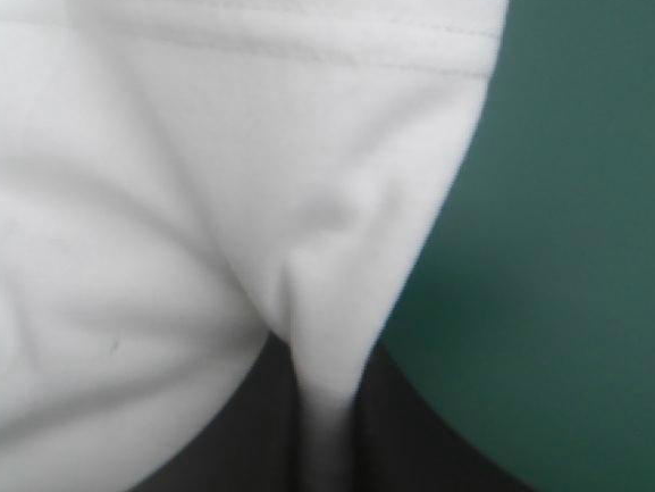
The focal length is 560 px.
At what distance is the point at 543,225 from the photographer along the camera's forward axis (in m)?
0.171

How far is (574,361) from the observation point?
17.5 centimetres

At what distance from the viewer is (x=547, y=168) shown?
0.554ft

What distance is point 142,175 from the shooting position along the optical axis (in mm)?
143

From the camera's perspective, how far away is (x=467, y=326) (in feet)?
0.575

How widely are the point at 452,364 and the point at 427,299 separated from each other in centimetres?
2.2

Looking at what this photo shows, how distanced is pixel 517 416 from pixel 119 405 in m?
0.117

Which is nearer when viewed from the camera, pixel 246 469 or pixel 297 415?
pixel 246 469

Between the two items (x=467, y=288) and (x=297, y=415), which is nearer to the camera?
(x=297, y=415)

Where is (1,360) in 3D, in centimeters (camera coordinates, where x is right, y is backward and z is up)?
(-8.3, -14.5, -2.9)

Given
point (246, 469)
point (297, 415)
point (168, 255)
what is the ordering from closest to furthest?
point (246, 469)
point (297, 415)
point (168, 255)

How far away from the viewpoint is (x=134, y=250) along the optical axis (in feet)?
0.473

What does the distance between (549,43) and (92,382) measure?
0.519ft

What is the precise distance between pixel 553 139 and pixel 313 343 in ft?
0.347

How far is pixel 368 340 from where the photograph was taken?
107 mm

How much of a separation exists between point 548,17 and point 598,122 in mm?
34

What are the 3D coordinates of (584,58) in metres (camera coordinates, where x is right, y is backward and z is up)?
(0.075, -0.165, 0.055)

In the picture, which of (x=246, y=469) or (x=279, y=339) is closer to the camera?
(x=246, y=469)

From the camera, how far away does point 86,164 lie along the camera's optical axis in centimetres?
14.3

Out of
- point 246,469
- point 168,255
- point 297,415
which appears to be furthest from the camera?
point 168,255

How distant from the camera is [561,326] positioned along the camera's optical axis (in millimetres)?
174

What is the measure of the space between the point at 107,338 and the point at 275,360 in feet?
0.208

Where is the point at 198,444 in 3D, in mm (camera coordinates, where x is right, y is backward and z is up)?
(-17, -77, -27)
